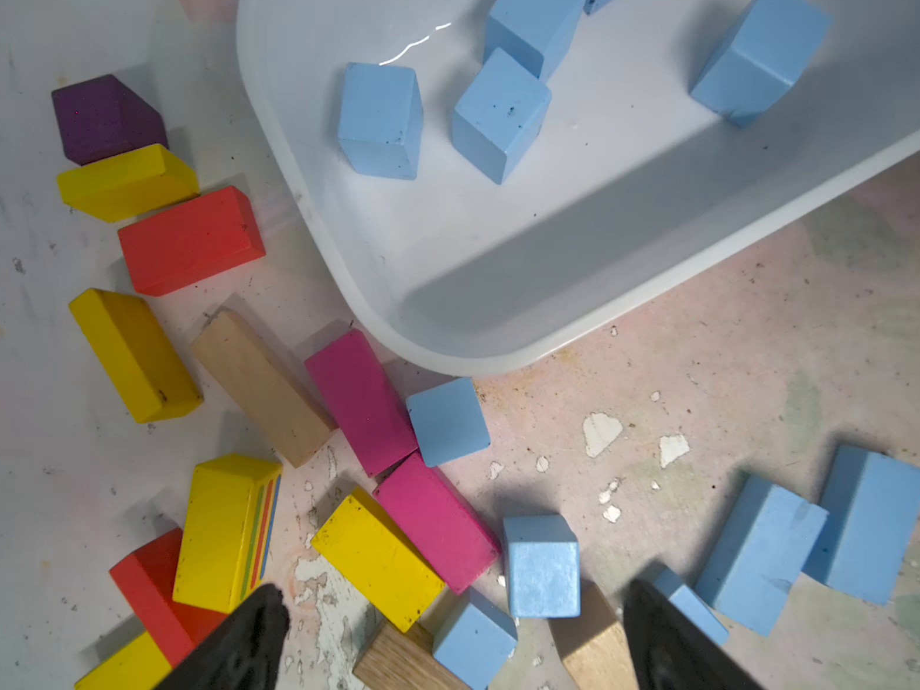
If you extend the line from the blue cube located at x=767, y=49 through the wooden block located at x=232, y=351 beyond the wooden block located at x=232, y=351, does it keep heading left or right horizontally?

left

A speaker who always confuses left and right asks for 'the left one' of the blue cube located at x=767, y=49 and the wooden block located at x=232, y=351 in this picture. Which do they actually want, the blue cube located at x=767, y=49 or the wooden block located at x=232, y=351?

the blue cube

If this image loads line by line from the top down, which of the wooden block located at x=232, y=351 or the blue cube located at x=767, y=49 appears on screen first?

the blue cube

